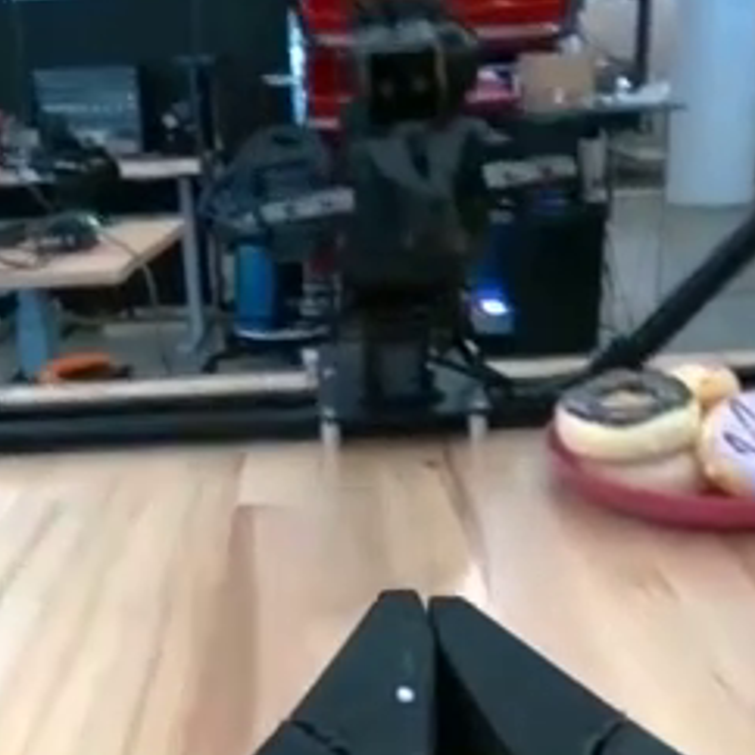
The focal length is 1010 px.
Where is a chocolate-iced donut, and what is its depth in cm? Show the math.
Position in the image: (628, 416)
Opposite edges: (556, 416), (697, 416)
Apparent span = 697 - 556 = 141 px
Actual span ≈ 7.8 cm
Depth = focal length * actual span / apparent span = 1010 * 7.8 / 141 = 55.9 cm
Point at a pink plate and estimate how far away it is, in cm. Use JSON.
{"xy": [712, 513], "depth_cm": 54.2}
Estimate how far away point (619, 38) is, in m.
3.80
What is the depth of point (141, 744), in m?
0.40
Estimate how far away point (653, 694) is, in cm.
41.7
